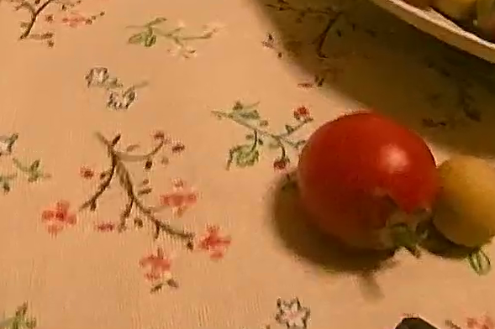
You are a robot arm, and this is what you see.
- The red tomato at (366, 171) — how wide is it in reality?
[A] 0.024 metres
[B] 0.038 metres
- B
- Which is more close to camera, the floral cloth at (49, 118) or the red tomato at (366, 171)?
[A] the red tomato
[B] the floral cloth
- A
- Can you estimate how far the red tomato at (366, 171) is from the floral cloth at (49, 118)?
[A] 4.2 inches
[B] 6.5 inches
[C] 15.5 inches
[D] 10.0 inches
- A
